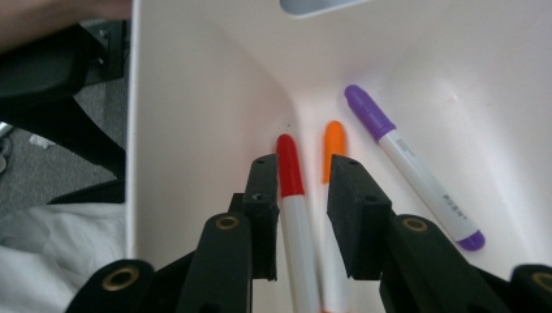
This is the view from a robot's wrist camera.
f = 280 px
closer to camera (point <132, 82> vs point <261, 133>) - Point <132, 82>.
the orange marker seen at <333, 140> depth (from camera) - 20 cm.
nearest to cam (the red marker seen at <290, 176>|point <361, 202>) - Point <361, 202>.
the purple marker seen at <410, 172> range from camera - 19 cm.
